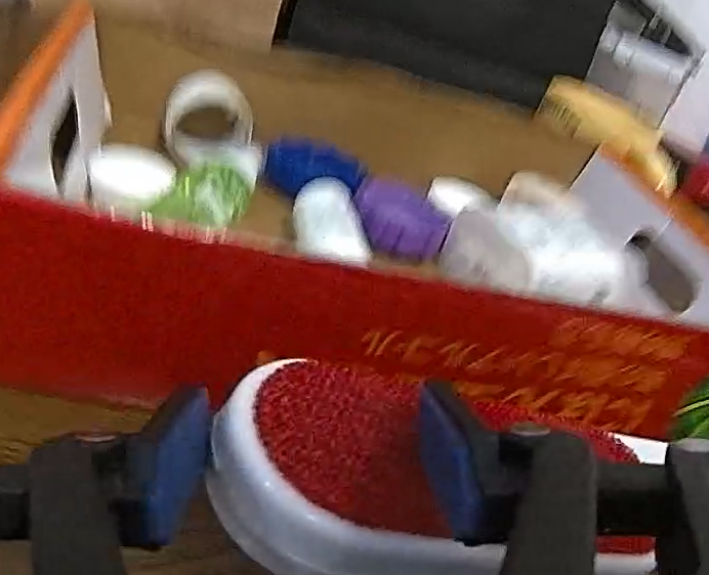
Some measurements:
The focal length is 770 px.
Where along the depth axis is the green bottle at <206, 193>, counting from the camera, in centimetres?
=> 31.3 centimetres
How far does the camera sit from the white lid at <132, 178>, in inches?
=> 13.0 inches
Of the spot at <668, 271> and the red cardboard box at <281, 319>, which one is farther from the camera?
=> the spot at <668, 271>
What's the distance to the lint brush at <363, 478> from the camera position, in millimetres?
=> 143 millimetres
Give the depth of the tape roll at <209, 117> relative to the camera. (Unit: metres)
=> 0.398 metres
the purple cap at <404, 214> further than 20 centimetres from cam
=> yes
